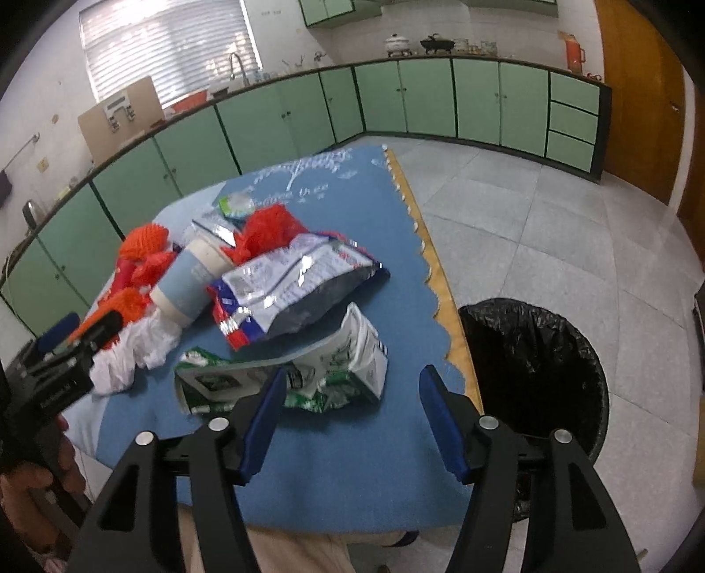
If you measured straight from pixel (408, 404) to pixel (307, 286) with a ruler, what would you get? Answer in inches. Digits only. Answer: 4.0
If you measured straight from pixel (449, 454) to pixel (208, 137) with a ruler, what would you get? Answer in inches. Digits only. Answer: 73.4
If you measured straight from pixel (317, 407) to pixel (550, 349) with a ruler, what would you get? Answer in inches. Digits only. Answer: 17.2
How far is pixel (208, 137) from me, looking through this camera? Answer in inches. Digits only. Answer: 50.7
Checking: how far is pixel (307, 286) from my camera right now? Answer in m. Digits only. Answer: 0.185
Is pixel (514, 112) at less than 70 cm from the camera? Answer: No
